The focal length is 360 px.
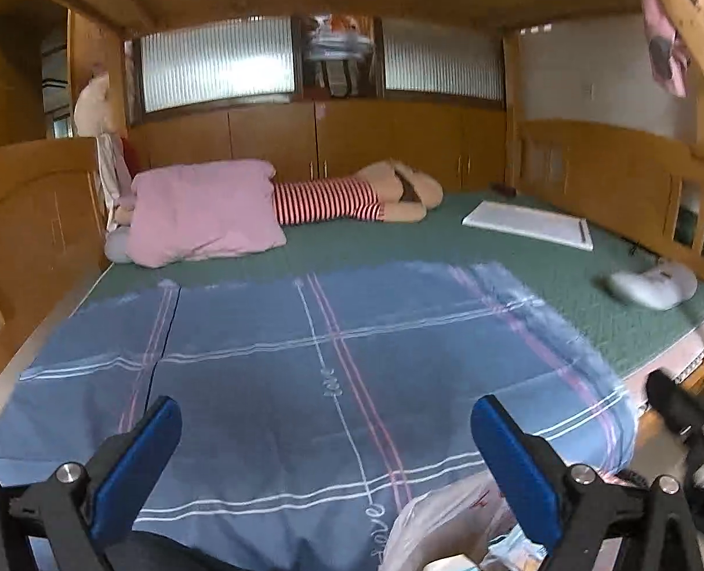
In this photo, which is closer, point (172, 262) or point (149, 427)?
point (149, 427)

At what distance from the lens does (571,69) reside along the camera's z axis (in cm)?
122.6

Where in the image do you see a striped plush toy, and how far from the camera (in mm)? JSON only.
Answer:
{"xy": [357, 200], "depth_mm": 1307}

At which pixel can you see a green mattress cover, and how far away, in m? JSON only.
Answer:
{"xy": [543, 269], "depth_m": 0.887}

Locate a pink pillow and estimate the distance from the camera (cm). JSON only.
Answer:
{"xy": [203, 211], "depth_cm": 103.4}

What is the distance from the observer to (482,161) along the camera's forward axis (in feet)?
5.835

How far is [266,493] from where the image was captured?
338 millimetres

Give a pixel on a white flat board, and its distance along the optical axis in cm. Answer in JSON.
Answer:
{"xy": [528, 223], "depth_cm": 126.3}

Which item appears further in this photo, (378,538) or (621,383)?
(621,383)

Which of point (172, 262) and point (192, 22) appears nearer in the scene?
point (172, 262)

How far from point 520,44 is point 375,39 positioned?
83.1 cm

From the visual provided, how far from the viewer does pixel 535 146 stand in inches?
62.02

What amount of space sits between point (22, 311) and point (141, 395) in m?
0.427

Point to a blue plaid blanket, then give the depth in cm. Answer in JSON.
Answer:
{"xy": [316, 391], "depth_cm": 50.1}

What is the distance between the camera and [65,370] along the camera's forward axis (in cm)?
49.8

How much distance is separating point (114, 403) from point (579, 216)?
5.839 ft

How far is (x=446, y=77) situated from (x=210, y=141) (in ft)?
3.995

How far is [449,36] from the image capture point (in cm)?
148.8

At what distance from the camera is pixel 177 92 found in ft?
4.343

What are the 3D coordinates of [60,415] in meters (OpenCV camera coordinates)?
(-0.461, 0.205, 0.397)

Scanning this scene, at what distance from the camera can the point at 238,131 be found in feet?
4.651

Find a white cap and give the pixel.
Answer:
(653, 286)

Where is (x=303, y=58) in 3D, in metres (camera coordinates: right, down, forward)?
(-0.211, -1.096, 1.454)
